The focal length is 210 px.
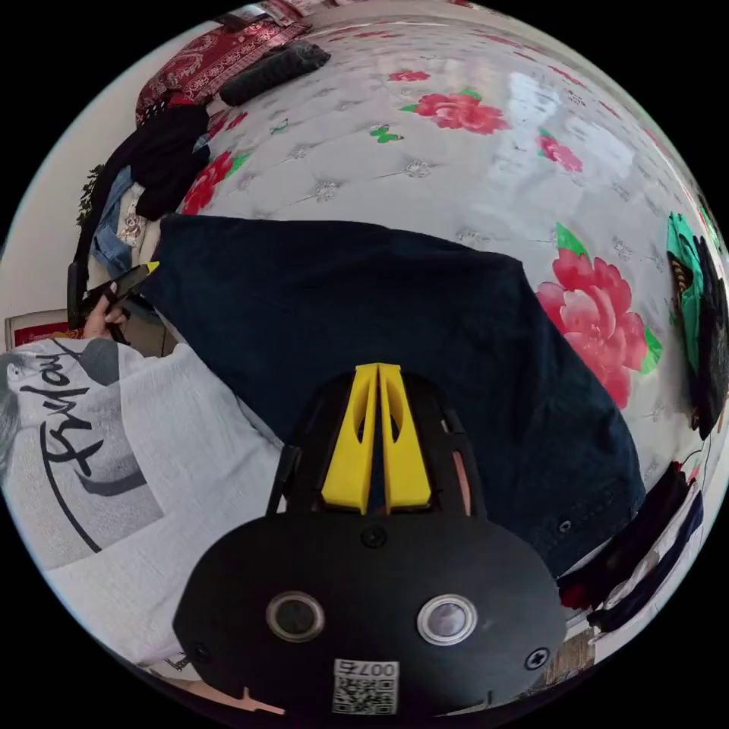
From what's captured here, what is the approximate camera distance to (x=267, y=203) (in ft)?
0.86

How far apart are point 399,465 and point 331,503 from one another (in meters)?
0.03

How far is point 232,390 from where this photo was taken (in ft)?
0.95

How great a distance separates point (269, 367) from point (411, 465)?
24.4 cm

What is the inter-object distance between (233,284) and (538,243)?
41.9cm

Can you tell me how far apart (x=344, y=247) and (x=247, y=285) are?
6.13 inches

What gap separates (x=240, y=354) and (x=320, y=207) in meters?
0.23

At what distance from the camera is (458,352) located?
0.646 ft

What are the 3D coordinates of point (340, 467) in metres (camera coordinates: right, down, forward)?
(-0.009, 0.031, 0.068)

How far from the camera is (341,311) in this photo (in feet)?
0.76

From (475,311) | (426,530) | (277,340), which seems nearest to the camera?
(426,530)

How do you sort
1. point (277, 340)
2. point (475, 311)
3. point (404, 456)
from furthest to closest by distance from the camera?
point (277, 340) → point (475, 311) → point (404, 456)

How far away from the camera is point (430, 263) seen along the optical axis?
18.9cm

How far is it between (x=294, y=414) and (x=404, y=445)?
21.4cm

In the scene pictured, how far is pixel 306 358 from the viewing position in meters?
0.25

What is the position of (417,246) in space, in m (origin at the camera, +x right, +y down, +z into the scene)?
(0.051, -0.129, 0.191)

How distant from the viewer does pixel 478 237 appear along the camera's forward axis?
0.20 metres

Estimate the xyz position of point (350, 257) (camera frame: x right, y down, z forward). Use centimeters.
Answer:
(-1.8, -12.8, 21.6)

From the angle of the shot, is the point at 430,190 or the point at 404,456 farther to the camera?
the point at 430,190

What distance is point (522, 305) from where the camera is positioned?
168 millimetres

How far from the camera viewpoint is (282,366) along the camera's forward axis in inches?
10.11

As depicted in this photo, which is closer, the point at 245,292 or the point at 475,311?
the point at 475,311

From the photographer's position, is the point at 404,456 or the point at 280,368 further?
the point at 280,368
